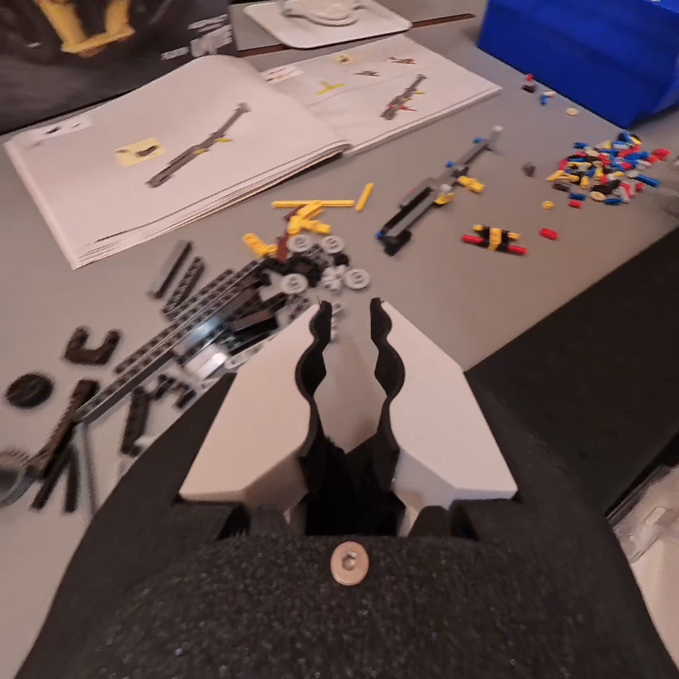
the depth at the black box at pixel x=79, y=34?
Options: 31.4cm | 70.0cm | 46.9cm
31.4cm
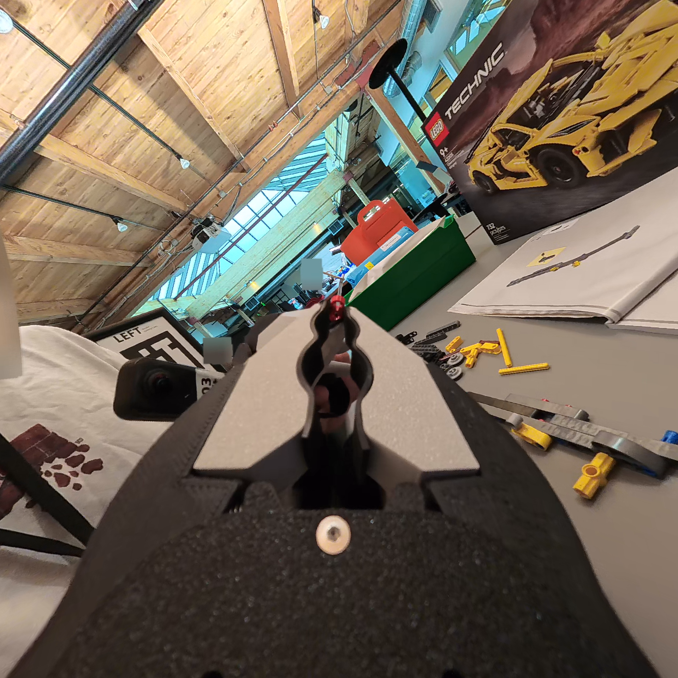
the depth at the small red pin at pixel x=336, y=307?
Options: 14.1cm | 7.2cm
14.1cm
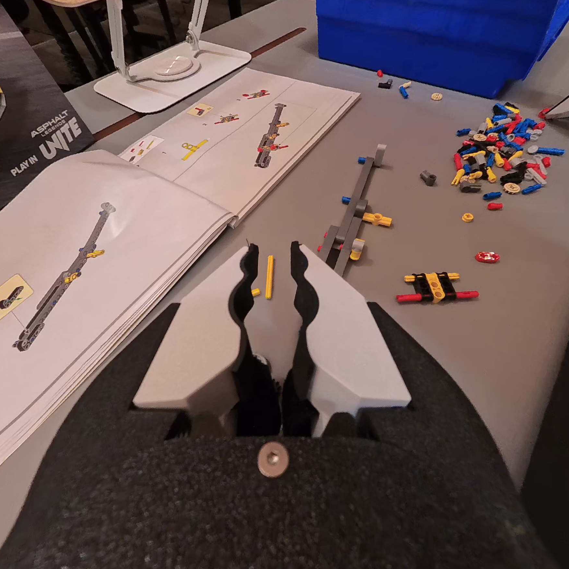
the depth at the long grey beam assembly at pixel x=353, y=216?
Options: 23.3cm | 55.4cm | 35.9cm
23.3cm
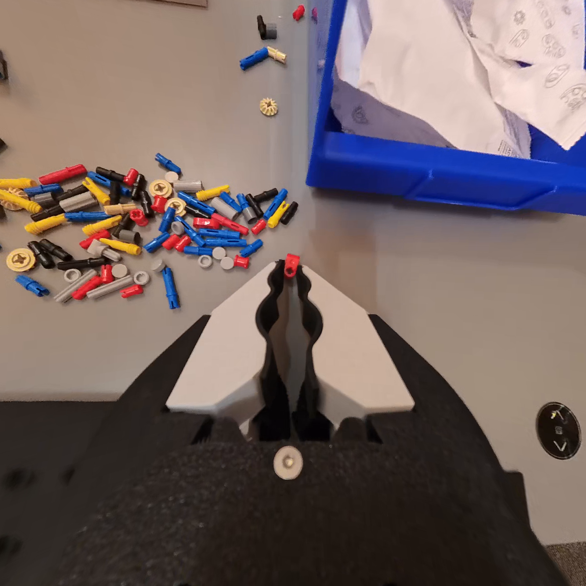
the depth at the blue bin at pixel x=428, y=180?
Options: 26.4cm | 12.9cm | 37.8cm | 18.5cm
12.9cm
